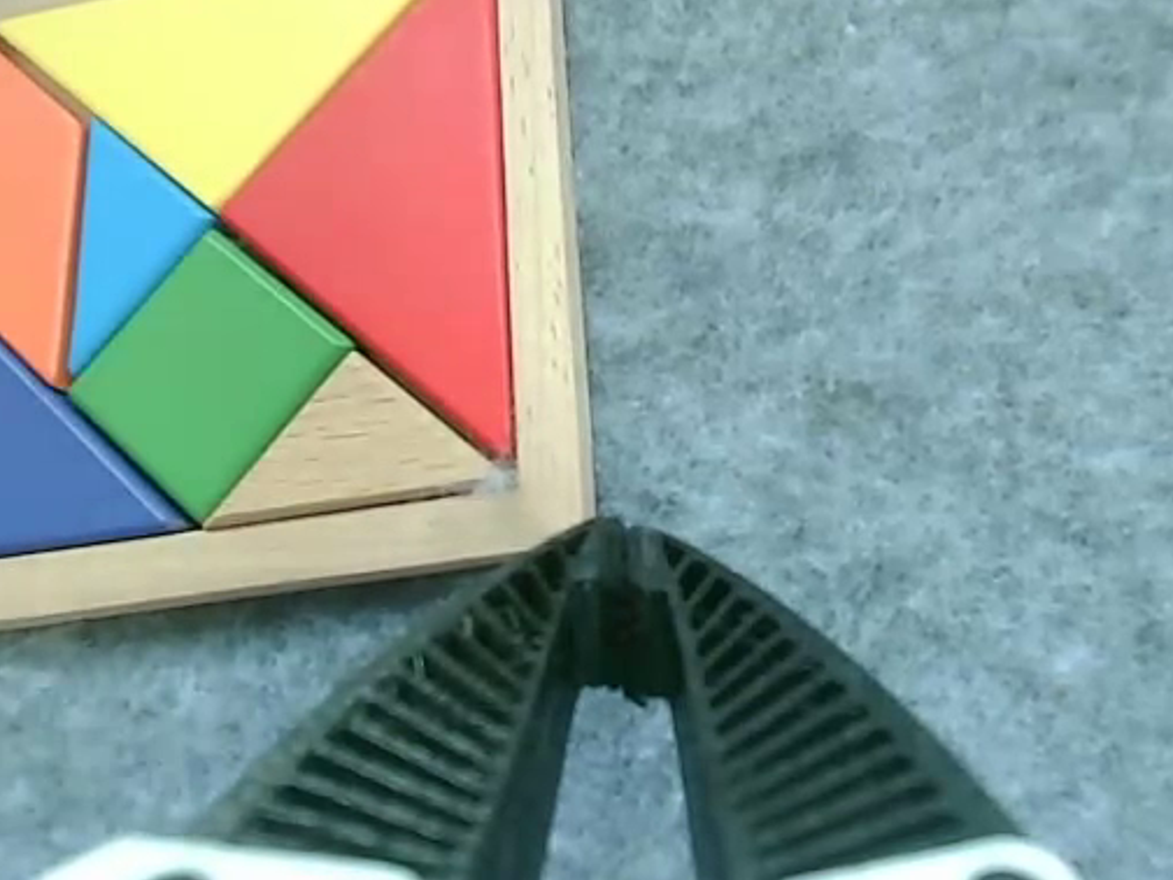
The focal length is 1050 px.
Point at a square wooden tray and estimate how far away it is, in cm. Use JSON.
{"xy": [548, 210], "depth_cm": 15.9}
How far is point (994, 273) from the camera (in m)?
0.152
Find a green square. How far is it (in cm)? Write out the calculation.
Position in the image: (205, 373)
Edge pixels: (133, 458), (282, 285)
Apparent span = √((282 - 133)² + (458 - 285)²) = 228 px
Actual span ≈ 3.4 cm
Distance from the camera = focal length · actual span / apparent span = 1050 · 3.4 / 228 = 15.7 cm
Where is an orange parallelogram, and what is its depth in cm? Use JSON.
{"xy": [10, 210], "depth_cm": 17.6}
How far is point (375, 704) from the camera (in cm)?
9.2
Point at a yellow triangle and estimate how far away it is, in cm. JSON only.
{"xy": [238, 50], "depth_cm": 17.8}
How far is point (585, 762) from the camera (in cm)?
14.0
